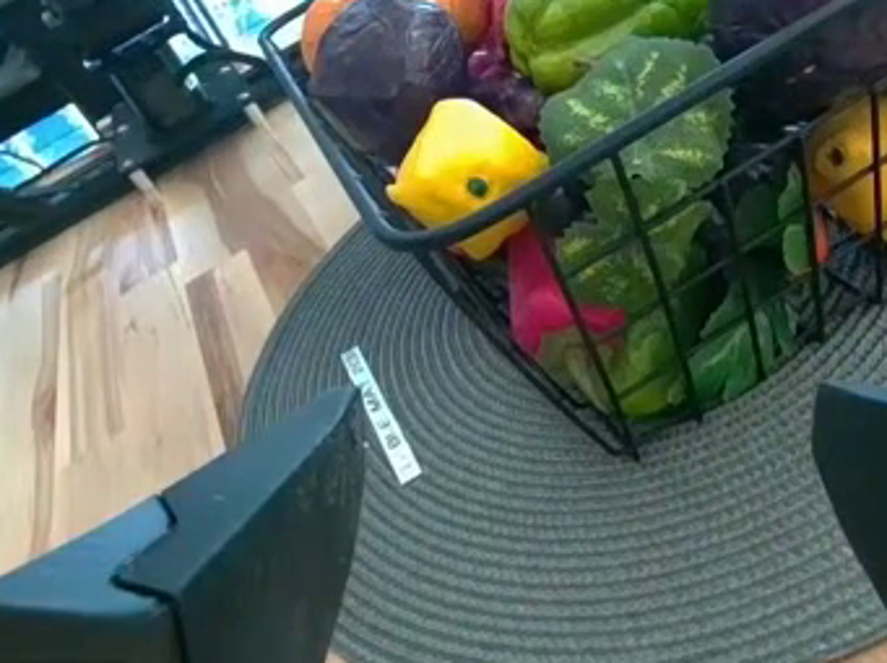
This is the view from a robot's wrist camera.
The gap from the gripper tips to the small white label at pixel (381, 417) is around 25.7 centimeters.
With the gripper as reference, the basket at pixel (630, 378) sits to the right.
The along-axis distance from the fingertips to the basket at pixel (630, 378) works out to 14.5 centimeters.
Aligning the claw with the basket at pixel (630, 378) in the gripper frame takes 2.8 centimeters right and 7.0 centimeters down.
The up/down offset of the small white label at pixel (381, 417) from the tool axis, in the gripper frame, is 12.5 centimeters down.
